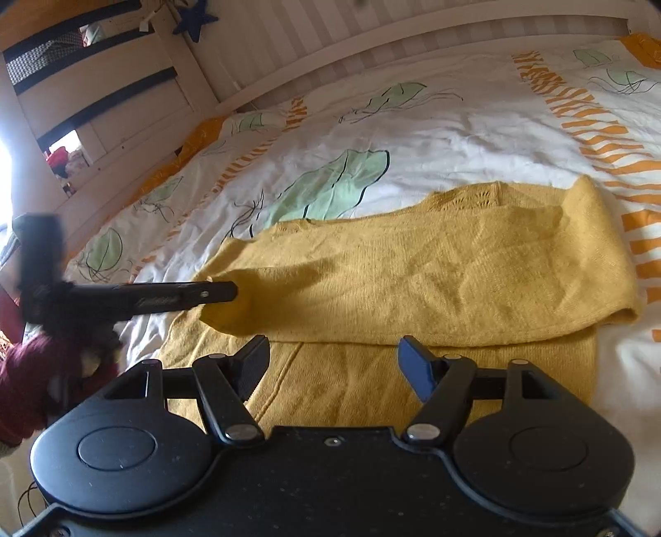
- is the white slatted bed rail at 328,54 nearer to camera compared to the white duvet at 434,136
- No
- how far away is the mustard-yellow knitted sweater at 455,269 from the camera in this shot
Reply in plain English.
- The camera sees the mustard-yellow knitted sweater at 455,269 at a depth of 207 millimetres.
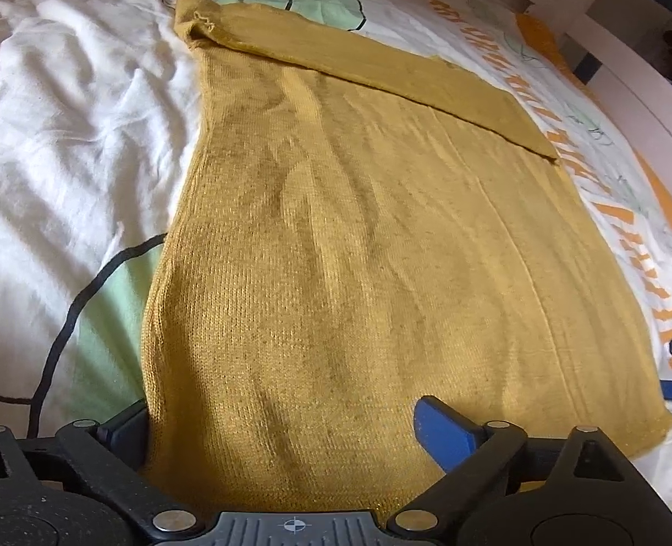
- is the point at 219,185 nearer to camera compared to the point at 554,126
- Yes
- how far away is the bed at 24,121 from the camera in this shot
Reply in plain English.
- The camera sees the bed at 24,121 at a depth of 159 millimetres.
